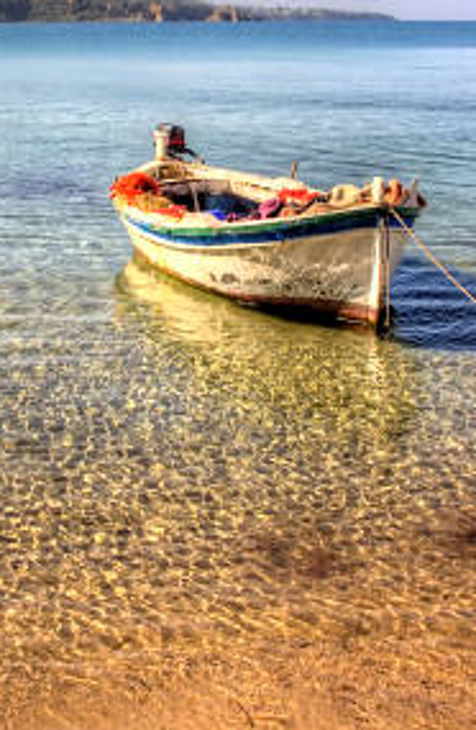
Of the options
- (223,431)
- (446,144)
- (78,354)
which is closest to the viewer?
(223,431)

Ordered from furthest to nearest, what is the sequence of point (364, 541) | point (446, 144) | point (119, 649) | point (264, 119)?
point (264, 119), point (446, 144), point (364, 541), point (119, 649)

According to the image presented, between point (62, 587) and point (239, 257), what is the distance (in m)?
7.29

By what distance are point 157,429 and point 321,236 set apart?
419 centimetres

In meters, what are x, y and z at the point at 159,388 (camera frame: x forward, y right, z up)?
(11.29, -1.00, -0.25)

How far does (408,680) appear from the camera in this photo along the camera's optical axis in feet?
20.8

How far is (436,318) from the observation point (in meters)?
13.6

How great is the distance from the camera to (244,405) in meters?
10.9

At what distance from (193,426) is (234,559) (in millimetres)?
2752

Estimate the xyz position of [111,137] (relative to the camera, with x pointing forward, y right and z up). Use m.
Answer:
(35.09, -5.37, 9.61)

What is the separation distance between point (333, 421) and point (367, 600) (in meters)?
3.47

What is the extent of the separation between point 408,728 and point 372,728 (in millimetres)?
225

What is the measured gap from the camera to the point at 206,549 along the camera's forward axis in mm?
7846

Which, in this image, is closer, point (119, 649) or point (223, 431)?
point (119, 649)

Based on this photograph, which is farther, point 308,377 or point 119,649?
point 308,377

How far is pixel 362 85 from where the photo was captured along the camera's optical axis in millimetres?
60180

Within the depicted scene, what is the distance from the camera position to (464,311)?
1385cm

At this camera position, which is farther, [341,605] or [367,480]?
[367,480]

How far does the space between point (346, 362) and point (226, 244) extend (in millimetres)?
2951

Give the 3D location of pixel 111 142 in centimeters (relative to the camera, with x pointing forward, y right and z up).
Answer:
(3359, -513, 898)

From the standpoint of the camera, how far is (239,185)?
1718cm

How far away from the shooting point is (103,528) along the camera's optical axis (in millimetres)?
8138

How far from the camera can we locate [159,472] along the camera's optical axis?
9160 millimetres
